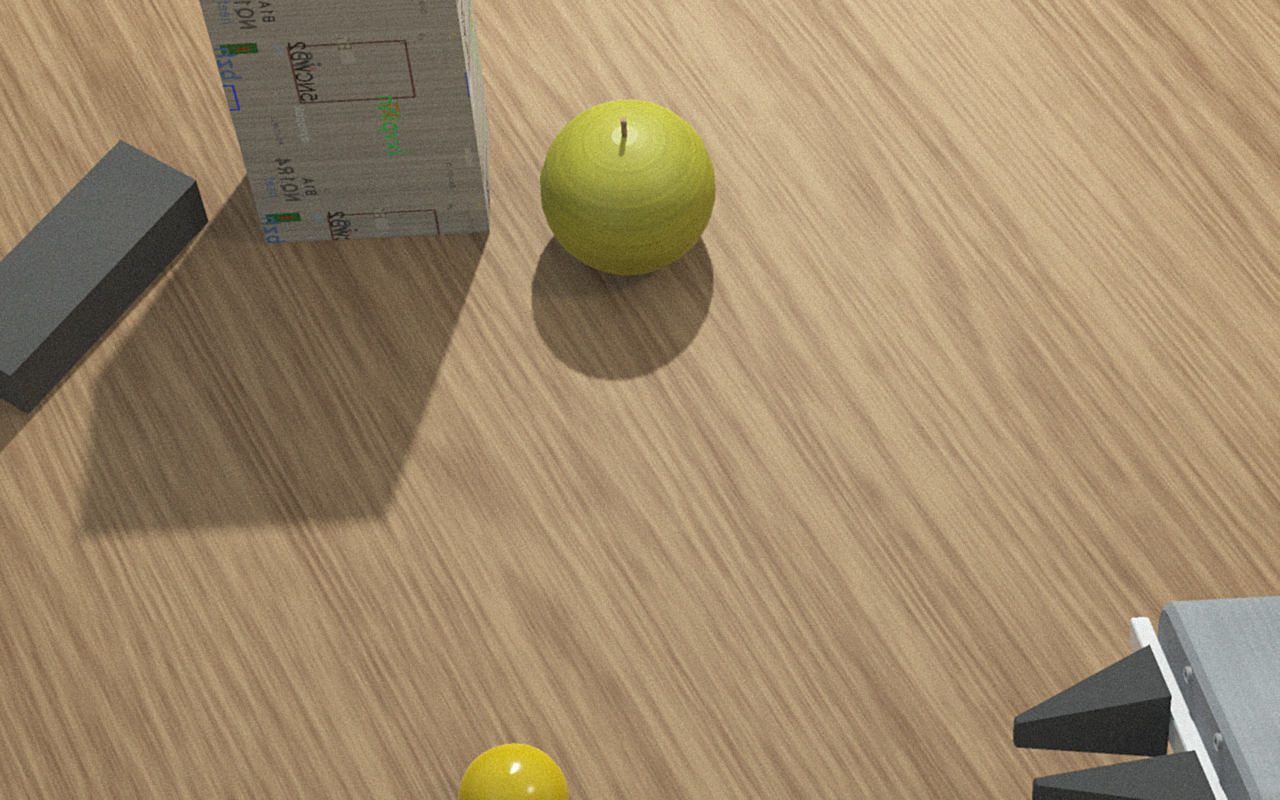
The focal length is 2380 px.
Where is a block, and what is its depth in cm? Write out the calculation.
Location: (89, 266)
Edge pixels: (33, 228), (122, 312)
Size in the image = √((122 − 33)² + (312 − 228)²) = 122 px
Real size ≈ 5.1 cm
Depth = focal length × real size ÷ size in the image = 2380 × 5.1 ÷ 122 = 99.5 cm
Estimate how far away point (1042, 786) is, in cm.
67.9
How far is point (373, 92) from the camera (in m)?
0.94
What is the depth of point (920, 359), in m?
0.98
